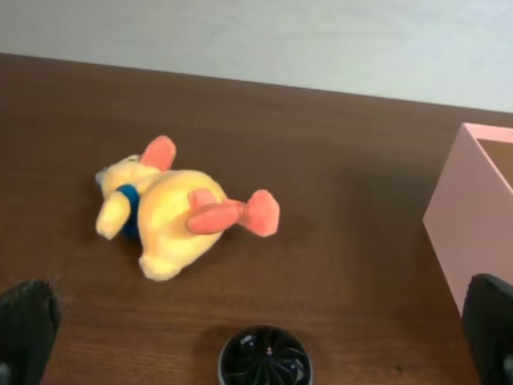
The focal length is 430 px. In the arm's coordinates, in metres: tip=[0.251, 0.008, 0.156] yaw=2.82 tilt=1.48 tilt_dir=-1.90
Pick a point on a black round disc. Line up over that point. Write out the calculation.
Black round disc: pixel (263, 353)
Going straight down, the gripper lands: below the picture
Gap right in the picture ≈ 0.020 m
Gap up in the picture ≈ 0.083 m
Picture right, in the arm's axes = (cos(yaw), sin(yaw)) = (cos(2.82), sin(2.82)) = (-0.949, 0.316)
Picture up, in the arm's axes = (-sin(yaw), cos(yaw)) = (-0.316, -0.949)
Move = gap right · picture right + gap up · picture up = 0.020 · (-0.949, 0.316) + 0.083 · (-0.316, -0.949) = (-0.045, -0.072) m
New position = tip + move = (0.251, 0.008) + (-0.045, -0.072) = (0.206, -0.064) m
Distance to move = √((-0.045)² + (-0.072)²) = 0.085 m
Lined up to begin with (within 0.02 m)? 0.085 ≥ 0.02, so no
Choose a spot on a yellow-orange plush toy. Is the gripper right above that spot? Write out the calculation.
Yellow-orange plush toy: pixel (172, 210)
Going straight down, the gripper lands: below the picture
Gap right in the picture ≈ -0.046 m
Gap up in the picture ≈ 0.165 m
Picture right, in the arm's axes = (cos(yaw), sin(yaw)) = (cos(2.82), sin(2.82)) = (-0.949, 0.316)
Picture up, in the arm's axes = (-sin(yaw), cos(yaw)) = (-0.316, -0.949)
Move = gap right · picture right + gap up · picture up = -0.046 · (-0.949, 0.316) + 0.165 · (-0.316, -0.949) = (-0.008, -0.171) m
New position = tip + move = (0.251, 0.008) + (-0.008, -0.171) = (0.243, -0.163) m
Distance to move = √((-0.008)² + (-0.171)²) = 0.171 m
Lined up (within 0.02 m)? 0.171 ≥ 0.02, so no
